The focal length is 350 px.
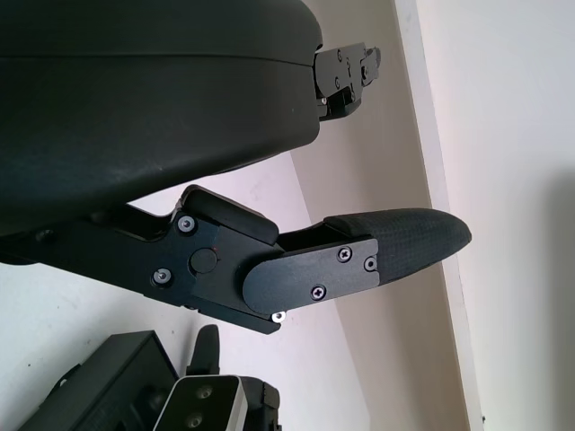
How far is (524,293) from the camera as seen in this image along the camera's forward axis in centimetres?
48.0

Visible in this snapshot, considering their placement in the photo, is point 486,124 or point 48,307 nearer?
point 48,307

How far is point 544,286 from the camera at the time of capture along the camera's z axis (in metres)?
0.47

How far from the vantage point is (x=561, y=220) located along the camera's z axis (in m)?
0.42

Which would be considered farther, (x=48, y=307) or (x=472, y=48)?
(x=472, y=48)

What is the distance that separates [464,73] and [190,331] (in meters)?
0.39

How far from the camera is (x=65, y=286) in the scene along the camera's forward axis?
195 millimetres

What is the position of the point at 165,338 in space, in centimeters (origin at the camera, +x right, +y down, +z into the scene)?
(-9.1, 9.4, 26.2)

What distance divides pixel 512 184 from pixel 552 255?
4.42 inches

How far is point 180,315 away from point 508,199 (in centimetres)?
40.4

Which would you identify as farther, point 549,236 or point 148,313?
point 549,236

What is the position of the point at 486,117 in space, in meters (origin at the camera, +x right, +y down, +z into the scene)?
(0.229, -0.110, 0.403)

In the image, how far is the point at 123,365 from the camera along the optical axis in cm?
18.6

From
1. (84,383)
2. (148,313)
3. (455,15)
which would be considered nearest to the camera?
(84,383)

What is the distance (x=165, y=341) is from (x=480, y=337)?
0.48 meters

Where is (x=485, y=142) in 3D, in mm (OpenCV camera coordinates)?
(235, -83, 414)

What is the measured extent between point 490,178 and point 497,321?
227mm

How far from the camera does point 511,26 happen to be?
1.183 feet

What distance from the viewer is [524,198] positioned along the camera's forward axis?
0.43 m

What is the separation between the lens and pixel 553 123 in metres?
0.39

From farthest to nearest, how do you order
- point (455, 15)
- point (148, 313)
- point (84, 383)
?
point (455, 15), point (148, 313), point (84, 383)

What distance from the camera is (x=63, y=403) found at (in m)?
0.17

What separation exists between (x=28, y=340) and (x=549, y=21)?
0.50m
